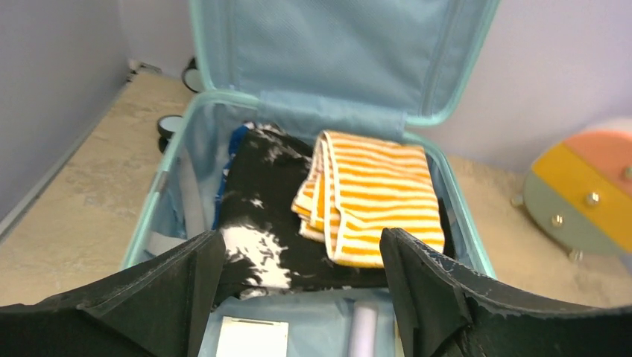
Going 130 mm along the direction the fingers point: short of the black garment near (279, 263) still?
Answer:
No.
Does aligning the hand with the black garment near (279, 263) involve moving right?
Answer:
No.
